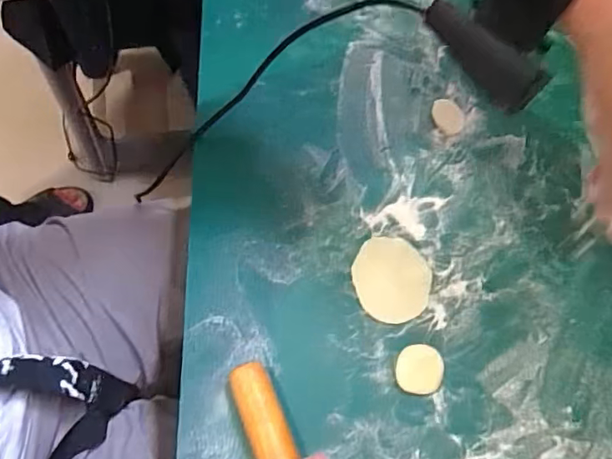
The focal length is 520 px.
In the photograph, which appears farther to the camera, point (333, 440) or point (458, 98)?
point (458, 98)

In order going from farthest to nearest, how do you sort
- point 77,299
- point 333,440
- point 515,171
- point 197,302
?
1. point 77,299
2. point 515,171
3. point 197,302
4. point 333,440

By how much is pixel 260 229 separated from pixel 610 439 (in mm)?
299

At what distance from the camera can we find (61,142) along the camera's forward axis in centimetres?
117.5

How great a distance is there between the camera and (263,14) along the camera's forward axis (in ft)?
1.722

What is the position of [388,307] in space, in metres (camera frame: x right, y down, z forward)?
(0.064, 0.061, 0.403)

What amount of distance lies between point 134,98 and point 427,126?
1.101 m

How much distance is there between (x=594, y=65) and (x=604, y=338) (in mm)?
244

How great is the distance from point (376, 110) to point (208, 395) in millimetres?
288

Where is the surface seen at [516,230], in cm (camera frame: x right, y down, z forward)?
(17.4, 0.1, 43.0)

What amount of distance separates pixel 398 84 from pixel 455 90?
5.3 cm

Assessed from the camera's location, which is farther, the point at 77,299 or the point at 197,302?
the point at 77,299

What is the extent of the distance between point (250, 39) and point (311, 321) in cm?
29.0

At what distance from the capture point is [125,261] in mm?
520

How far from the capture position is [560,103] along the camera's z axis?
485 mm

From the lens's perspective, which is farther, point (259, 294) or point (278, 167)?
point (278, 167)

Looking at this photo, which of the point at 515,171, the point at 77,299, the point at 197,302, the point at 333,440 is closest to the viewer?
the point at 333,440

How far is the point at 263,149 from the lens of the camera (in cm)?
46.2

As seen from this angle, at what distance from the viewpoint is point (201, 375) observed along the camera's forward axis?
38.3 centimetres

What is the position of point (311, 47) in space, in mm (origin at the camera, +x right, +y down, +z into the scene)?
(6, -176, 502)

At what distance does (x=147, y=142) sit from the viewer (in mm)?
1162

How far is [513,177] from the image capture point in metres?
0.450

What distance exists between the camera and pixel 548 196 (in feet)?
1.458
